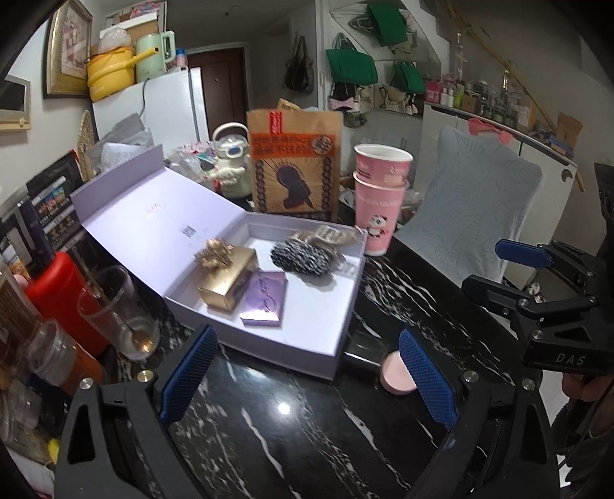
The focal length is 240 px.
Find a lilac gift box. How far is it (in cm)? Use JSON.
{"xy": [152, 217], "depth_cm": 32.2}
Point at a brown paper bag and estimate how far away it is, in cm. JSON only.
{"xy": [295, 147], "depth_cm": 35.2}
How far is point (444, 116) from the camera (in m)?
1.196
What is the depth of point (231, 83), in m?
2.854
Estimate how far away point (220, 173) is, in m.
0.522
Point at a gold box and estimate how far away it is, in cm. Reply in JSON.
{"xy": [222, 288], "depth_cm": 29.7}
